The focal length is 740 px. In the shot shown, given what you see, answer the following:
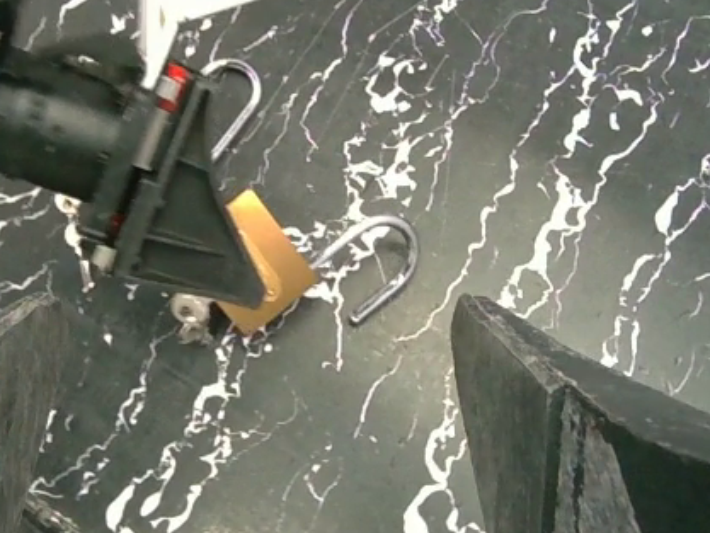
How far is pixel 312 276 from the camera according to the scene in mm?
399

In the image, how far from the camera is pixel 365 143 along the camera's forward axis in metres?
0.47

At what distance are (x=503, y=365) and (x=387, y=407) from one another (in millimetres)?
320

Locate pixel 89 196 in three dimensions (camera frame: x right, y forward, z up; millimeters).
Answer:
(-121, 327, 32)

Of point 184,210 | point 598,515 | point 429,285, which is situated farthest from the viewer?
point 429,285

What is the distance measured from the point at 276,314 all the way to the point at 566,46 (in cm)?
25.6

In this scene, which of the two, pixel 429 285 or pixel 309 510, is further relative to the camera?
pixel 429 285

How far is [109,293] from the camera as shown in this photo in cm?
44.9

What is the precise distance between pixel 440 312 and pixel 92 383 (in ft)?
0.69

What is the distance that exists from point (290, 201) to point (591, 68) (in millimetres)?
209

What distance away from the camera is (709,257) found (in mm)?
447

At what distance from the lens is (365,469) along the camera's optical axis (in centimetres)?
42.3

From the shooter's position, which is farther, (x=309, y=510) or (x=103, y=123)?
(x=309, y=510)

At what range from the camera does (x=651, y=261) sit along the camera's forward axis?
447 millimetres

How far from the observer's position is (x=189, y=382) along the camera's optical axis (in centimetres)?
43.6

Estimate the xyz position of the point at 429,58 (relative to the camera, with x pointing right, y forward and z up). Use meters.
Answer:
(0.048, 0.479, 0.135)

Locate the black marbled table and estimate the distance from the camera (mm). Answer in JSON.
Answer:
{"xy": [627, 150], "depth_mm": 463}

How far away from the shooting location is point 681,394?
1.412 ft

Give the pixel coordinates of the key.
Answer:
(193,312)

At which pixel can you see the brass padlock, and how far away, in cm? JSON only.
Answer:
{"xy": [273, 273], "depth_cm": 38.7}
